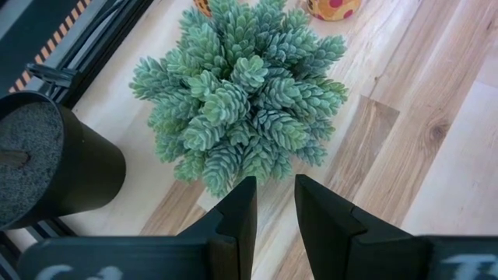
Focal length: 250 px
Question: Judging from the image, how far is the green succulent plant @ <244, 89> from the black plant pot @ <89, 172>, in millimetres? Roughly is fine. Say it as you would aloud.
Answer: One hundred eighty millimetres

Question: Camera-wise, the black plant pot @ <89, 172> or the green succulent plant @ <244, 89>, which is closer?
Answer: The green succulent plant

